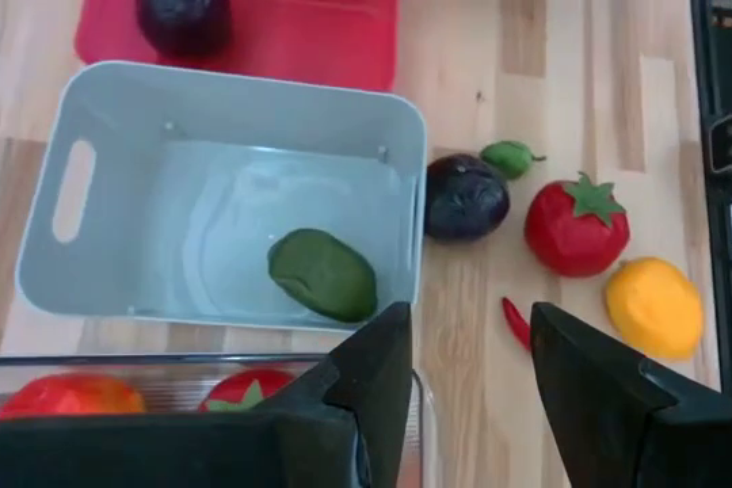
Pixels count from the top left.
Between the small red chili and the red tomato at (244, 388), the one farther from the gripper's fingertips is the small red chili.
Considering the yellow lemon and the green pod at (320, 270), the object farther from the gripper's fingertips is the yellow lemon.
